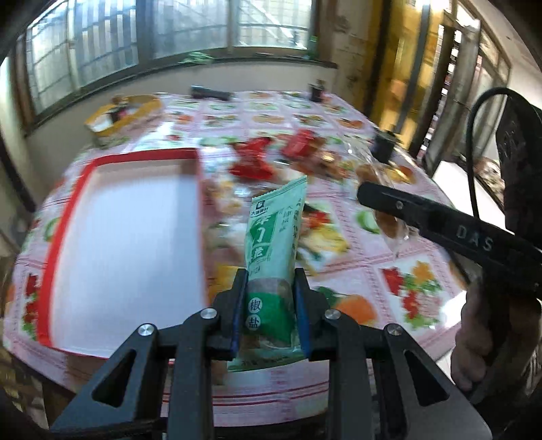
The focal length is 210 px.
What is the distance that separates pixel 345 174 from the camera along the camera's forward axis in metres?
0.34

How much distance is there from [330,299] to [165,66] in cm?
147.3

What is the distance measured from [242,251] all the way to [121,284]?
0.444 ft

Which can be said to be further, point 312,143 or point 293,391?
point 312,143

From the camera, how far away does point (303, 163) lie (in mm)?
345

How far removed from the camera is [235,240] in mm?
217

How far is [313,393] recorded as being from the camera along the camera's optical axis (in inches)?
5.00

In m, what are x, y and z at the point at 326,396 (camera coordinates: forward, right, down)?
(0.124, 0.048, 0.146)

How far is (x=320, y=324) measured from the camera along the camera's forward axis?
0.07 m

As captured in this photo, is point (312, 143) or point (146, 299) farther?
point (312, 143)

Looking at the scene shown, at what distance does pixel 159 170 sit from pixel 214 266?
7.16 inches

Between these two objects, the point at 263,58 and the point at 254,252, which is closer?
the point at 254,252

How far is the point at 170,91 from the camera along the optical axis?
1.04 metres

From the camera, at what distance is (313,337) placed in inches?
2.64

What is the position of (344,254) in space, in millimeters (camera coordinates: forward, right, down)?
(230, 88, 37)

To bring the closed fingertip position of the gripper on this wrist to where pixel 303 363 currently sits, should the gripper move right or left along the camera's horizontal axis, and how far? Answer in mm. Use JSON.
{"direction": "right", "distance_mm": 29}

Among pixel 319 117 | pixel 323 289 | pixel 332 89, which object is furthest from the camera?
pixel 332 89

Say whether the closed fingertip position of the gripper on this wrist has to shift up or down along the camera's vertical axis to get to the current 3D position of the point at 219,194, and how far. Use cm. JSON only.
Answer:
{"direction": "up", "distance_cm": 7.2}

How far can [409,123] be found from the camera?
3.971ft

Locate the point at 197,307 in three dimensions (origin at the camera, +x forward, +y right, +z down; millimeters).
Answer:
(170, -65, 76)

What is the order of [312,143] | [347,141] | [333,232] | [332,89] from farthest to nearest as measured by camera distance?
1. [332,89]
2. [347,141]
3. [312,143]
4. [333,232]

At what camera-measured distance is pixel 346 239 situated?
0.25 m

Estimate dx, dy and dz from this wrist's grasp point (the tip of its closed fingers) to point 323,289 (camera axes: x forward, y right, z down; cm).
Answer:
(6.9, 5.6, 3.3)

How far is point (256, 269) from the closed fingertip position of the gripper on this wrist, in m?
0.03

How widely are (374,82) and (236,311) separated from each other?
1675 mm

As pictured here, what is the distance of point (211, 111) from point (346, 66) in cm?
127.8

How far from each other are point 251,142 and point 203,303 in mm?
232
